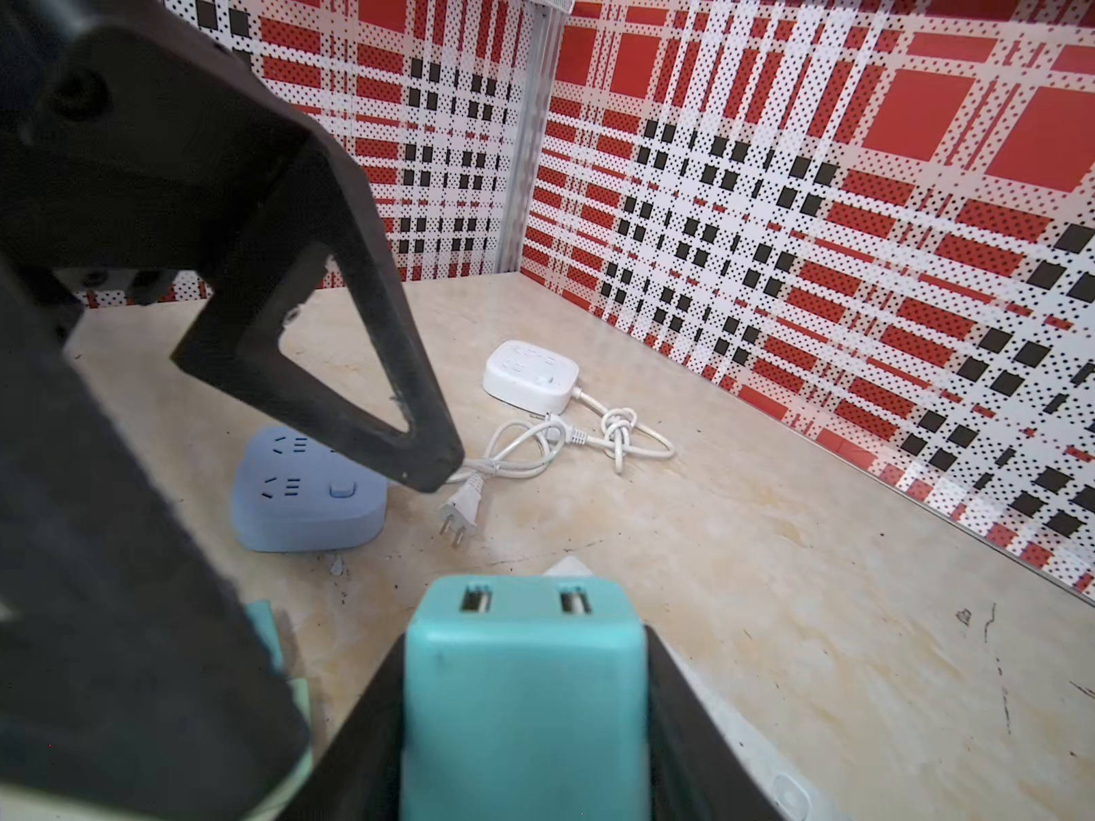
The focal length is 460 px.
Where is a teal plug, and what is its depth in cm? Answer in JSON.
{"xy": [527, 657], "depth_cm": 7.4}
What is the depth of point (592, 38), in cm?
70.1
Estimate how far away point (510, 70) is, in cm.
74.2
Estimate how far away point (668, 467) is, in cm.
47.3
